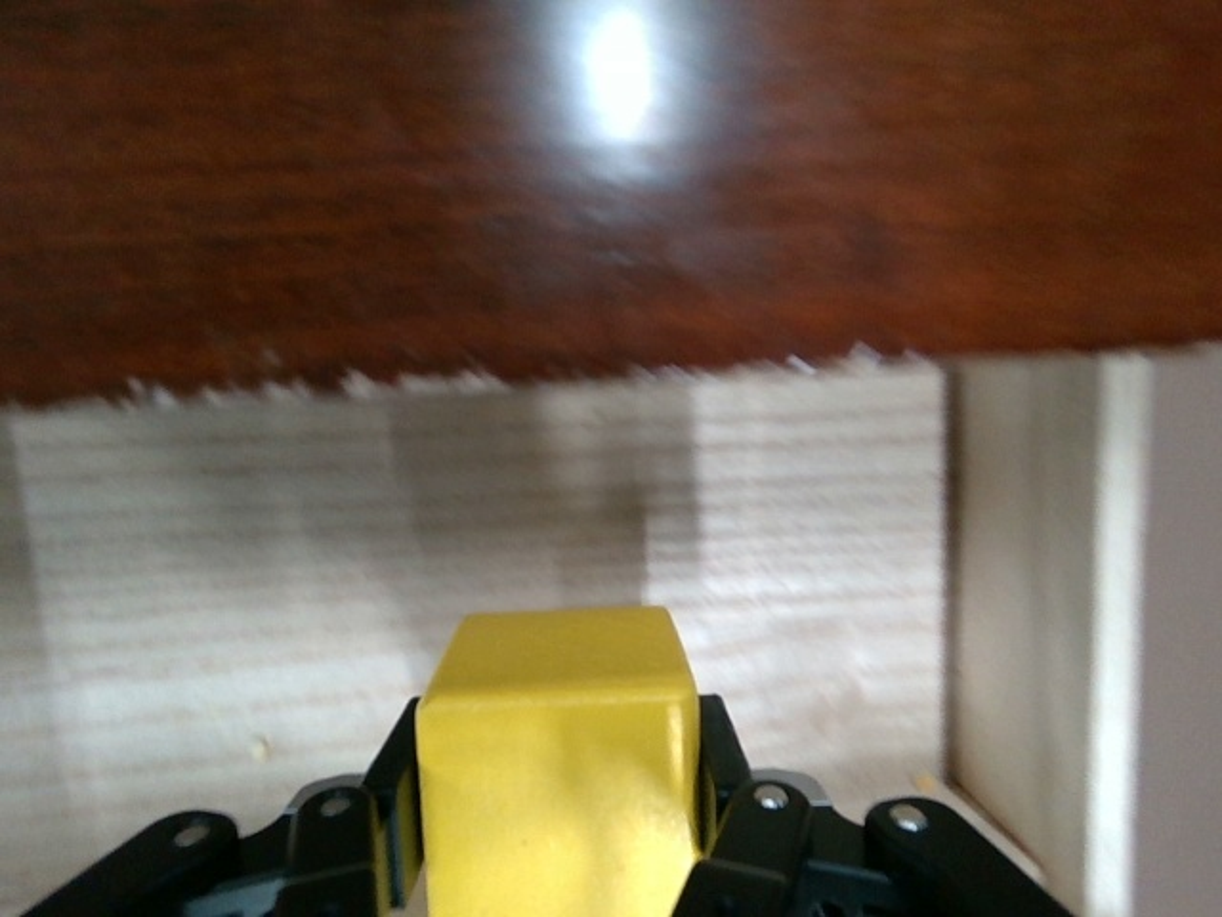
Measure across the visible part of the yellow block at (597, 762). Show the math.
True size ≈ 4.8 cm
Opposite edges: (419, 762), (695, 762)
Apparent size = 695 - 419 = 276 px
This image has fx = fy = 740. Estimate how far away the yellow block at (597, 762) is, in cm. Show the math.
Distance = focal length × true size / apparent size = 740 × 4.8 / 276 = 12.9 cm
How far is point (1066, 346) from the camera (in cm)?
10.6
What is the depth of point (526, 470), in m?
0.187
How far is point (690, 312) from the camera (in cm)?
9.9
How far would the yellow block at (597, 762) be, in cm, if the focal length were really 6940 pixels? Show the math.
Distance = focal length × true size / apparent size = 6940 × 4.8 / 276 = 120.7 cm
